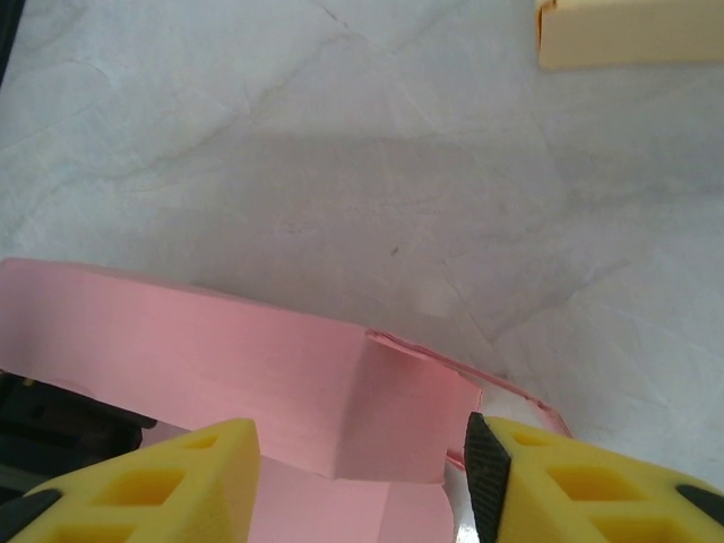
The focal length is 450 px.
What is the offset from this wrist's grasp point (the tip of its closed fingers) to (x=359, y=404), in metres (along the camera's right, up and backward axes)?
(-0.001, 0.001, -0.023)

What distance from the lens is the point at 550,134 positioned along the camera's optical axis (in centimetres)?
19.2

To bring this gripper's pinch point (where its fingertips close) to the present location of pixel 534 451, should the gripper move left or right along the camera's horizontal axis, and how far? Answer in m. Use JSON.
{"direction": "right", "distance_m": 0.028}

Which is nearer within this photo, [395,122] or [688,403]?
[688,403]

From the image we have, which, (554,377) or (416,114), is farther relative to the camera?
(416,114)

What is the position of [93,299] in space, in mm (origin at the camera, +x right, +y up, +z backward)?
(-87, -9, -146)

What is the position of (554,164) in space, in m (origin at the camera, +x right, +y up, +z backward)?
(0.086, 0.047, -0.191)

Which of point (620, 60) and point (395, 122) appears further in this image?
point (395, 122)

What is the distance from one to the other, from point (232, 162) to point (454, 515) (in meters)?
0.22

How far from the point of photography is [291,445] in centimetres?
11.7

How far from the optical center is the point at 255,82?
0.25m

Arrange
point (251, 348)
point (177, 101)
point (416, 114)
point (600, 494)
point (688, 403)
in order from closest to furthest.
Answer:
point (600, 494)
point (251, 348)
point (688, 403)
point (416, 114)
point (177, 101)

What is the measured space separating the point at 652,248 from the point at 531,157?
61 mm

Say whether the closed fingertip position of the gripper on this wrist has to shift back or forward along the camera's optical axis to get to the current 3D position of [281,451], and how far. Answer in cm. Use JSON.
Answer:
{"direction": "forward", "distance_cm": 2.5}

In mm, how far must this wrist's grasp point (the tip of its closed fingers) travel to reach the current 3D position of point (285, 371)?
36

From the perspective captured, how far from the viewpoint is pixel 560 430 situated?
7.43 inches

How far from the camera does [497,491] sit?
0.07 m

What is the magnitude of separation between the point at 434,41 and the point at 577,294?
0.14m

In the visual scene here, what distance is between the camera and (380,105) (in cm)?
22.1

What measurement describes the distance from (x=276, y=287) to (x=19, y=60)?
0.27 metres

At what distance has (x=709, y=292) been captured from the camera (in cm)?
17.0

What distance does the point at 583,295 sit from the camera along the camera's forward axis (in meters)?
0.19

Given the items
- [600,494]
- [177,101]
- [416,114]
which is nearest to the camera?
[600,494]

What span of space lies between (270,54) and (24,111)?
0.683 ft

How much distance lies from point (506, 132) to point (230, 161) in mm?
150

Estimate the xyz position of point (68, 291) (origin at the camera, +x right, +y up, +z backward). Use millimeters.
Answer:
(-98, -6, -150)

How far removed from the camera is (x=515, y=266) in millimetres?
197
